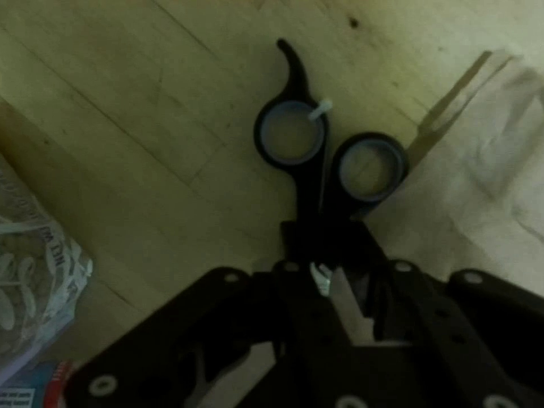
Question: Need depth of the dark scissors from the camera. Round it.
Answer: Around 6 inches.

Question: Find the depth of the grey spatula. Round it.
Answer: I can't see the grey spatula here.

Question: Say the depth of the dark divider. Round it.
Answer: I can't answer that: there isn't a dark divider in the photo.

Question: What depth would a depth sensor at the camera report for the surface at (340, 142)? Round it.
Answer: I'd estimate 6 inches.

